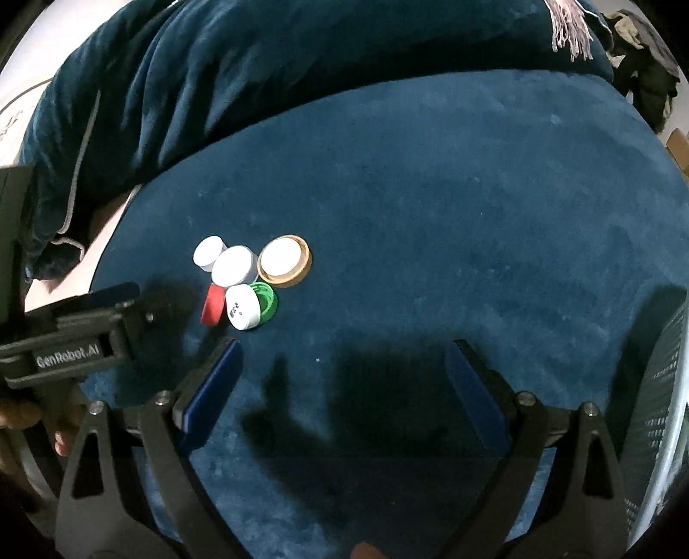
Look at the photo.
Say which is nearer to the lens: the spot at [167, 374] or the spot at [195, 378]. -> spot at [195, 378]
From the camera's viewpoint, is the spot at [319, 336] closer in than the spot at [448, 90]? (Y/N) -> Y
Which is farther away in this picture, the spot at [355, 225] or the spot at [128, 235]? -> spot at [128, 235]
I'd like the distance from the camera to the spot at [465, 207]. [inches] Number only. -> 6.9
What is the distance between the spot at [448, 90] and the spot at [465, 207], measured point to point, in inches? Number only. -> 8.0
